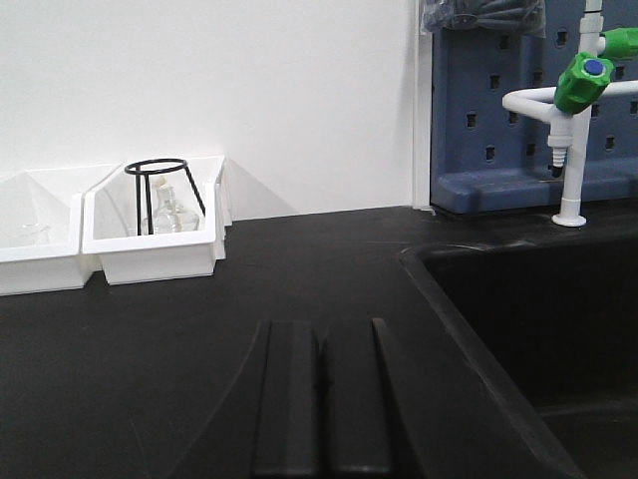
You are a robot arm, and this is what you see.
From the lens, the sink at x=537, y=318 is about 71 cm away.
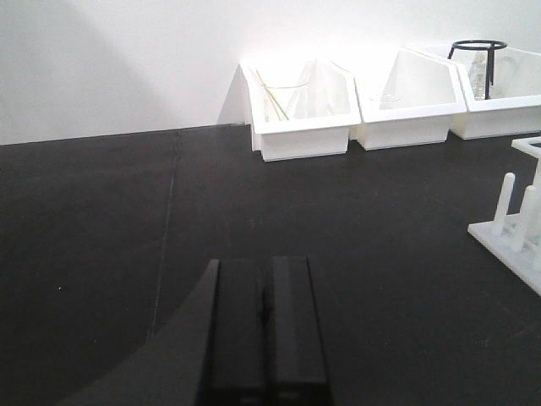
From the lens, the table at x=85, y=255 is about 45 cm away.
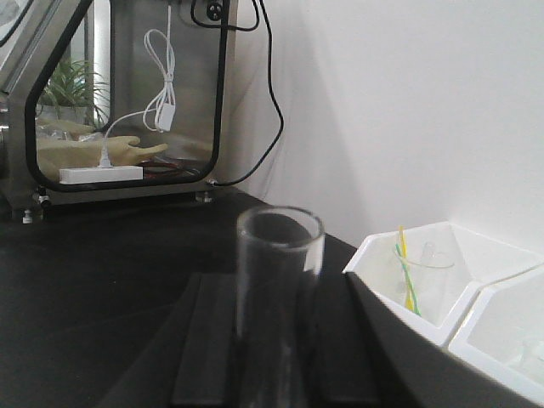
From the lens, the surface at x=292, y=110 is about 100 cm away.
